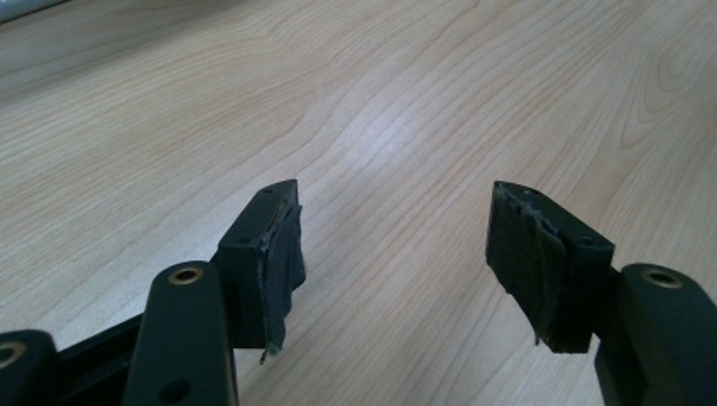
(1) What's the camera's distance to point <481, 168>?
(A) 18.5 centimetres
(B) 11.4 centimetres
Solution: (A)
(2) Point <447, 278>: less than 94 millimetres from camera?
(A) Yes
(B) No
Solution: (B)
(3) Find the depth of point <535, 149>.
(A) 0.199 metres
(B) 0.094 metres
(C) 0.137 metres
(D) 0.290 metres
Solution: (A)
